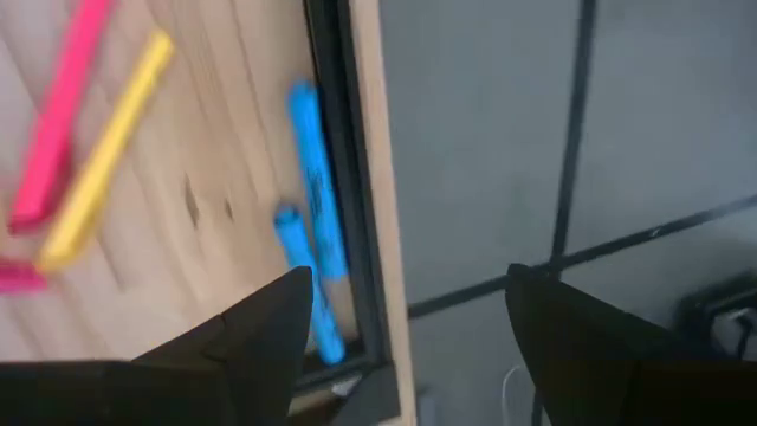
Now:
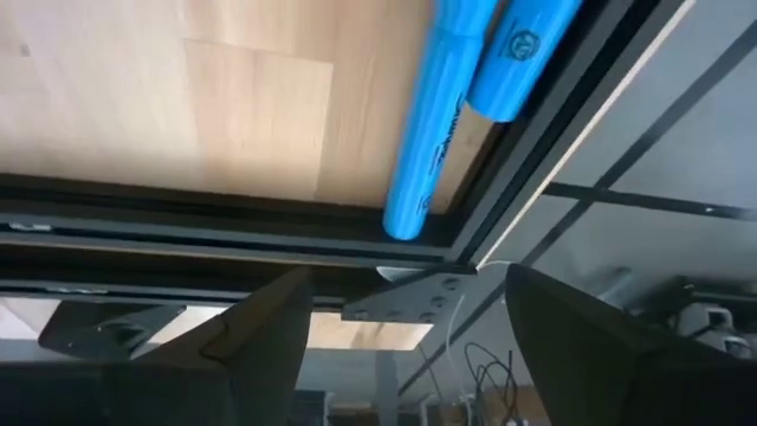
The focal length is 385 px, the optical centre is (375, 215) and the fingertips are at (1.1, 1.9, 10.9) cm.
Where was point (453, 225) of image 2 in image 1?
[363, 339]
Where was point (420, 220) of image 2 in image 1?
[341, 344]
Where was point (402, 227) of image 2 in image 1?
[332, 354]
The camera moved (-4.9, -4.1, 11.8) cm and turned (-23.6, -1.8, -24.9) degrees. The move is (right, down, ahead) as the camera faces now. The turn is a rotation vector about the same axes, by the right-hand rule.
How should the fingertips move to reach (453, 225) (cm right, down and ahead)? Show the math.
Match in image 1: (363, 339)
Lens distortion: small
Without the rotation = (363, 339) rotated by (23.6, 1.8, 24.9) degrees = (360, 168)
Shift in x = 360 − 453 = -93 px
Pixels from centre = 360 − 375 = -15 px
Depth = (focal length × move right − pixels from centre × move ahead) / shift = (385 × (-4.9) − (-15) × 11.8) / (-93) = (-1886.5 − (-177)) / (-93) = -1709.5 / (-93) = 18.4 cm
Right of the camera = (x − centre x) × depth / focal length = (453 − 375) × 18.4 / 385 = 3.7 cm
Down from the camera = (y − centre y) × depth / focal length = (225 − 215) × 18.4 / 385 = 0.5 cm
From the fingertips = (right, down, depth) − fingertips = (3.7, 0.5, 18.4) − (1.1, 1.9, 10.9) = (2.6, -1.4, 7.5) cm
If I closed now, would that point be between the fingertips? no
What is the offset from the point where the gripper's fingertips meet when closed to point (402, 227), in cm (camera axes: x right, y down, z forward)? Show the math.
Match in image 1: (332, 354)
Lens distortion: small
Without the rotation = (332, 354) rotated by (23.6, 1.8, 24.9) degrees = (327, 168)
Shift in x = 327 − 402 = -75 px
Pixels from centre = 327 − 375 = -48 px
Depth = (focal length × move right − pixels from centre × move ahead) / shift = (385 × (-4.9) − (-48) × 11.8) / (-75) = (-1886.5 − (-566.4)) / (-75) = -1320.1 / (-75) = 17.6 cm
Right of the camera = (x − centre x) × depth / focal length = (402 − 375) × 17.6 / 385 = 1.2 cm
Down from the camera = (y − centre y) × depth / focal length = (227 − 215) × 17.6 / 385 = 0.5 cm
From the fingertips = (right, down, depth) − fingertips = (1.2, 0.5, 17.6) − (1.1, 1.9, 10.9) = (0.1, -1.4, 6.7) cm
If I closed now, would that point be between the fingertips? no
